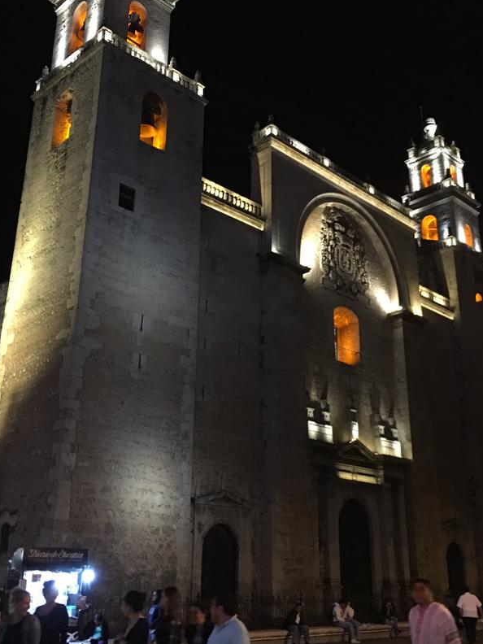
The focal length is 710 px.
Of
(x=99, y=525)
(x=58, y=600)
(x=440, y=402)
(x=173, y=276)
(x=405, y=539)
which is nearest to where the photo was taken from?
(x=58, y=600)

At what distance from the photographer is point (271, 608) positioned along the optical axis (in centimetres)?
2048

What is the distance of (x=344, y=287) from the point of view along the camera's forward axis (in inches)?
1087

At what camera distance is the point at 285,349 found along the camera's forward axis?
76.9 feet

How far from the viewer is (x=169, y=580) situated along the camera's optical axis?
60.6 feet

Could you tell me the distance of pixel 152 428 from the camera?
62.9 ft

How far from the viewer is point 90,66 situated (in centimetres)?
2184

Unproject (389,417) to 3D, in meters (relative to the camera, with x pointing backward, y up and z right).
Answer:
(-27.83, -3.71, 5.78)

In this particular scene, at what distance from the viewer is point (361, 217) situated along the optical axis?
29.5 m

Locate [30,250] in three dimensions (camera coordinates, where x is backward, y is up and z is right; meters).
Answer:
(-21.31, 2.11, -6.23)

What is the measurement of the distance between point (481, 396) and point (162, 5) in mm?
21512

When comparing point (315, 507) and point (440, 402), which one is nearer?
point (315, 507)

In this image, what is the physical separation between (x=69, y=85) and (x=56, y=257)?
20.6 ft

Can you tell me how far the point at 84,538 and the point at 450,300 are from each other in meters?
22.2

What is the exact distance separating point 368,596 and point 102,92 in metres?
18.5

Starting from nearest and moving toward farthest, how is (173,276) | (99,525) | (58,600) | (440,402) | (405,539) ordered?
(58,600), (99,525), (173,276), (405,539), (440,402)

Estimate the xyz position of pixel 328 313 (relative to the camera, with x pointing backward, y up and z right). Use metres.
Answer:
(-26.66, 0.32, 3.27)

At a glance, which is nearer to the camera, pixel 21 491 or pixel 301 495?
pixel 21 491

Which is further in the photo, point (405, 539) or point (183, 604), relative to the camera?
point (405, 539)

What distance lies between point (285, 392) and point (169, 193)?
23.9 feet

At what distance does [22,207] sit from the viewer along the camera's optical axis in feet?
74.6

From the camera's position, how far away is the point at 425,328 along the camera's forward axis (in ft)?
102

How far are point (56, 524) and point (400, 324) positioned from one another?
17.1 meters
